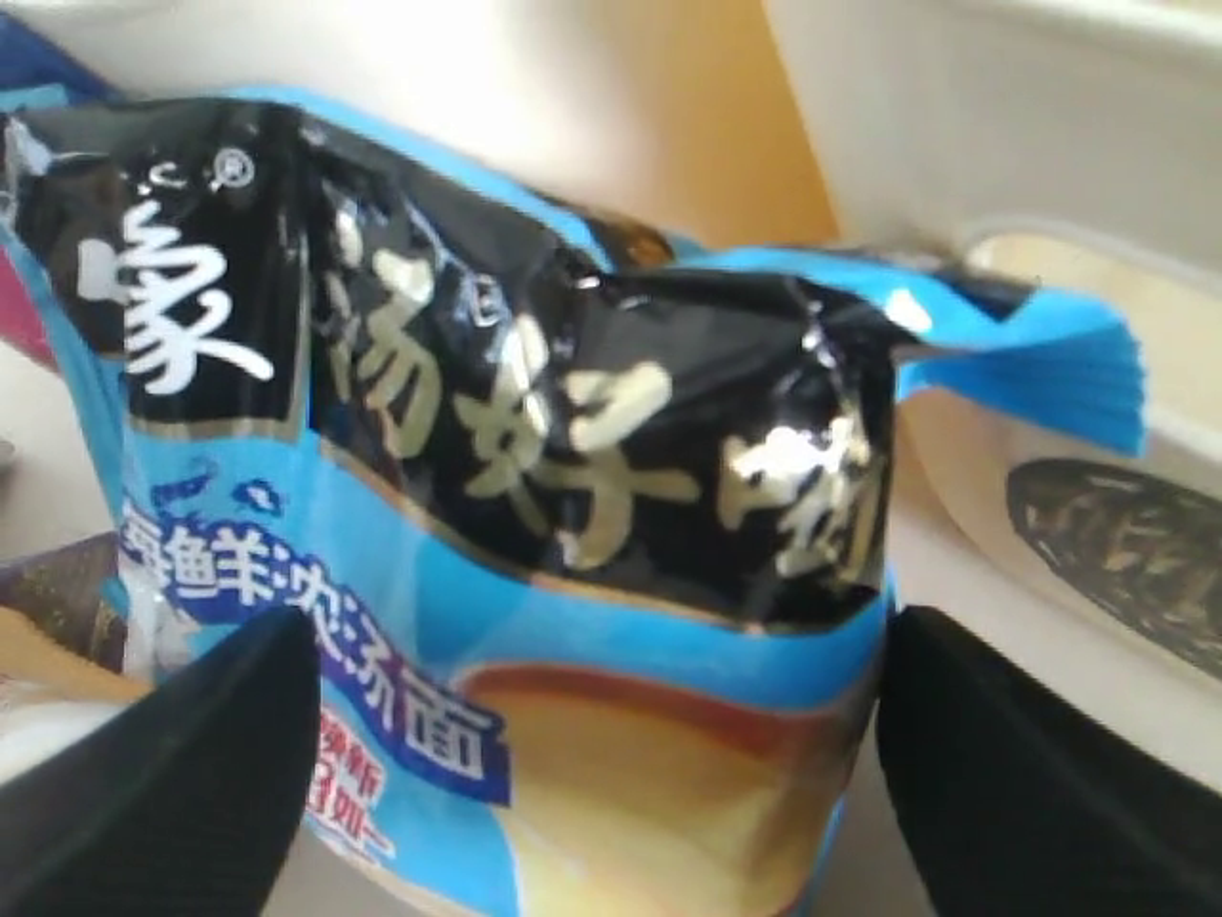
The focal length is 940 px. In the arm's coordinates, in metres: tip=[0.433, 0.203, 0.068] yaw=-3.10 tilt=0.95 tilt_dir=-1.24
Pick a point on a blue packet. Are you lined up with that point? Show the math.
Blue packet: at (535, 497)
Going straight down, the gripper lands at: (603, 669)
Gap right in the picture ≈ 0.005 m, after correcting for the viewing angle (in raw pixels, the point is left of the landing spot)
Gap up in the picture ≈ 0.009 m
Picture right, in the arm's axes = (cos(yaw), sin(yaw)) = (cos(-3.10), sin(-3.10)) = (-0.999, -0.042)
Picture up, in the arm's axes = (-sin(yaw), cos(yaw)) = (0.042, -0.999)
Move = gap right × picture right + gap up × picture up = 0.005 × (-0.999, -0.042) + 0.009 × (0.042, -0.999) = (-0.005, -0.009) m
Goal = tip + move = (0.433, 0.203) + (-0.005, -0.009) = (0.428, 0.194) m
Length of the move = √((-0.005)² + (-0.009)²) = 0.010 m
Lined up (within 0.02 m)? 0.010 < 0.02, so yes
